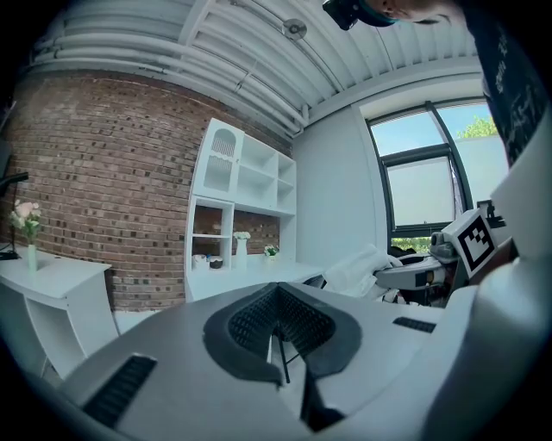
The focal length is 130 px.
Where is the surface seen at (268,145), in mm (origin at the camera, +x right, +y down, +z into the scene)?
(-99, -1020, 1628)

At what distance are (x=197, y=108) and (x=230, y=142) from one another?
2.252 ft

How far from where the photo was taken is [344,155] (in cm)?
131.6

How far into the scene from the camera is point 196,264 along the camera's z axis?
2.419ft

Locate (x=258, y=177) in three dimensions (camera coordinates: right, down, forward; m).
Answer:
(-0.167, -0.408, 1.194)

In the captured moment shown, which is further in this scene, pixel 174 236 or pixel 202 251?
pixel 202 251

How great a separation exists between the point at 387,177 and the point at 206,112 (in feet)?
6.967

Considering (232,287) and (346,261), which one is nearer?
(346,261)

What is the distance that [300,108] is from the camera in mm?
1609

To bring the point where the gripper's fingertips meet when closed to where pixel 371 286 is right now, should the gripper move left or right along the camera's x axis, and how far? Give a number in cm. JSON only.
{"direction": "right", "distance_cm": 13.3}

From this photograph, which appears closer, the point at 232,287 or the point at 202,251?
the point at 232,287

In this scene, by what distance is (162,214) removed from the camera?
2.698 feet

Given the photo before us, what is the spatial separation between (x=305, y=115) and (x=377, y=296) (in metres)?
2.119

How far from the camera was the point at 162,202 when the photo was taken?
825 millimetres

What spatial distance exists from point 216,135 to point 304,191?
3.931 ft

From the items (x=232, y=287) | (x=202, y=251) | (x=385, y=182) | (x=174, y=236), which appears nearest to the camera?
(x=232, y=287)

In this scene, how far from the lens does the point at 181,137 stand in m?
0.909

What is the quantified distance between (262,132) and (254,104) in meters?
0.378

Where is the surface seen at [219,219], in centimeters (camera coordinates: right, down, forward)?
(-52.0, -0.7, 114.5)

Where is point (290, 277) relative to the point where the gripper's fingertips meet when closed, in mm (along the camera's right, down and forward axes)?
(85, 326, 697)

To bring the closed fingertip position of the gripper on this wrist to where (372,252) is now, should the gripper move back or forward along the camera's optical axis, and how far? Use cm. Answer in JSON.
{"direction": "forward", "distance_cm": 6.7}

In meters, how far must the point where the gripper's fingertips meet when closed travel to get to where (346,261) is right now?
0.141

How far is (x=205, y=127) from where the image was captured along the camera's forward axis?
106.2 cm

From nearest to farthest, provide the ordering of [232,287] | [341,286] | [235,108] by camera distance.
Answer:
[341,286] → [232,287] → [235,108]

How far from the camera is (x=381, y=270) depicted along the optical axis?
0.158 m

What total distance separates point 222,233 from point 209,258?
24.7 cm

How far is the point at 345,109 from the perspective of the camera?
1.306 m
